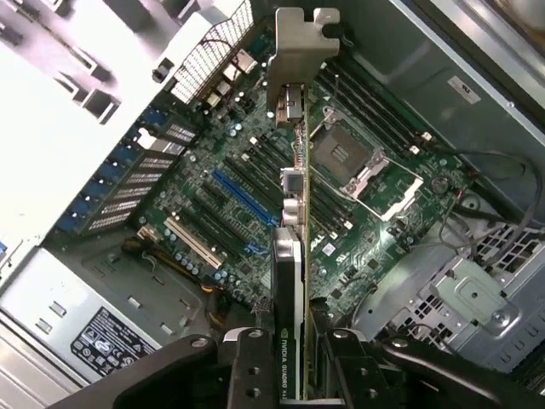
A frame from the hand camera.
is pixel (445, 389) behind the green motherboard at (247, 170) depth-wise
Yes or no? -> no
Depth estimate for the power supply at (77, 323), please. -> 281 mm
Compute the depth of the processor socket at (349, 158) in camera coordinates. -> 401 mm
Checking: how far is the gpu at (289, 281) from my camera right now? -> 138 mm
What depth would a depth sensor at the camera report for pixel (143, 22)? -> 409 mm
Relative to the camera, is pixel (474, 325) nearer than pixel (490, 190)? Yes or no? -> yes
